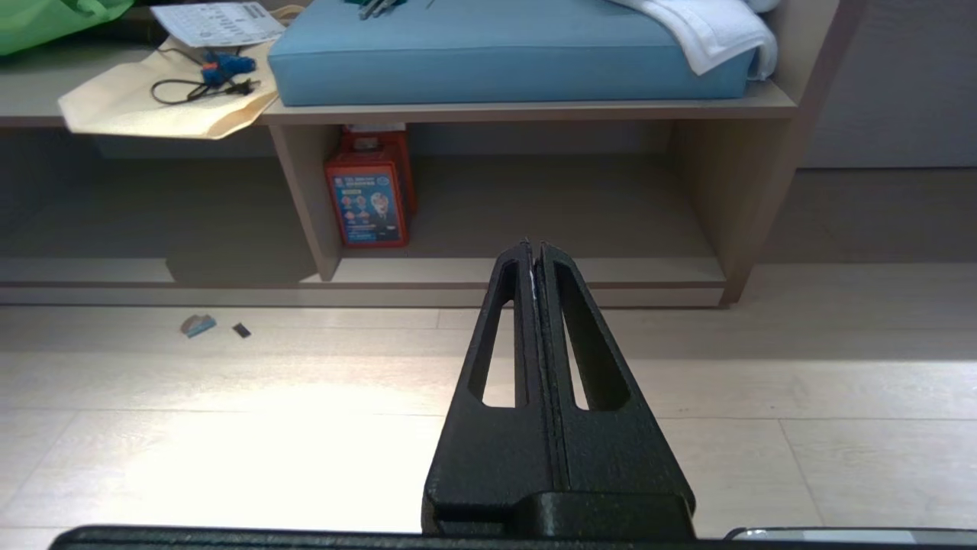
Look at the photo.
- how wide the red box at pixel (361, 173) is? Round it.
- 14 cm
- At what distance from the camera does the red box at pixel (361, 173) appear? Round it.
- 94 cm
